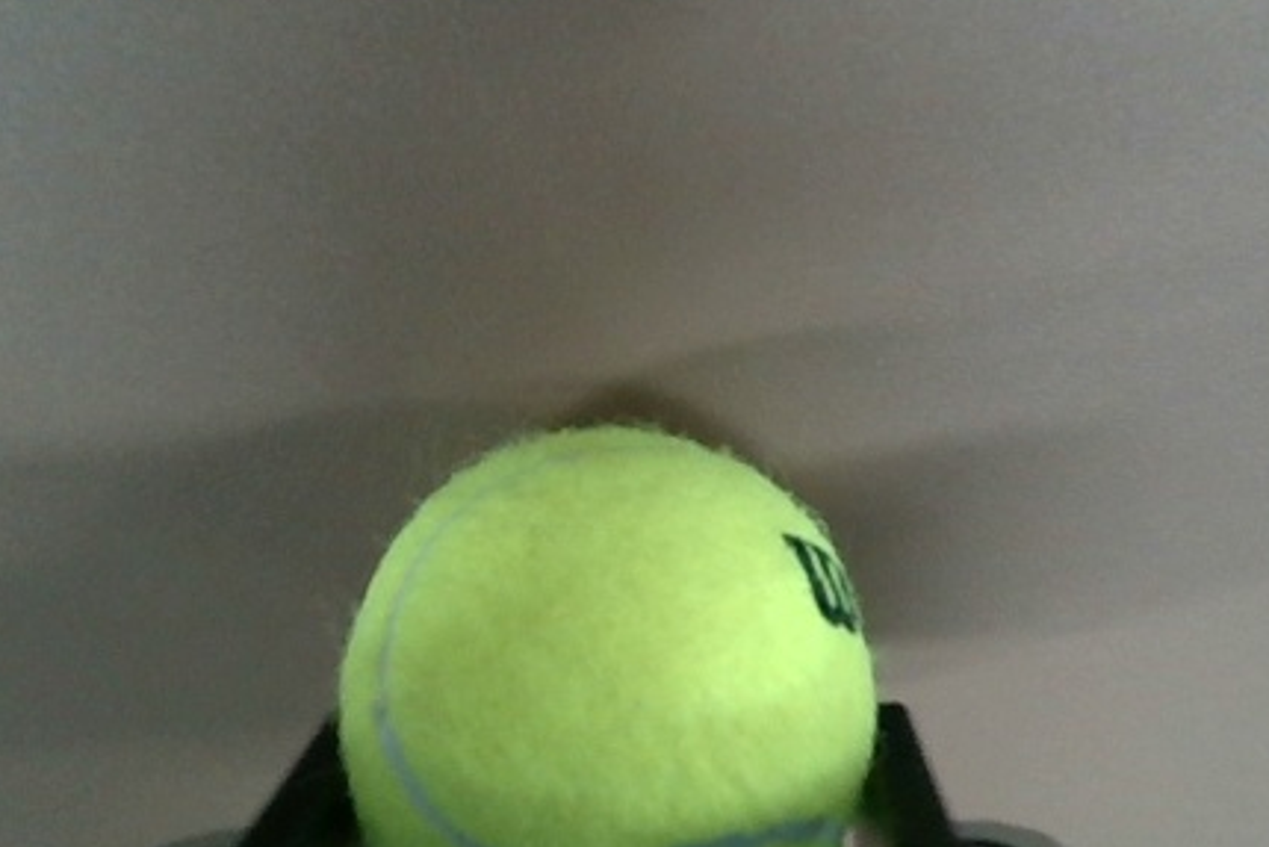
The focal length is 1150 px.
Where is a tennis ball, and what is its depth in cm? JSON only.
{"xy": [612, 700], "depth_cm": 12.0}
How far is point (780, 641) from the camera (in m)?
0.128
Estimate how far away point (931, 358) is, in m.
0.161
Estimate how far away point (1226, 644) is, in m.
0.192
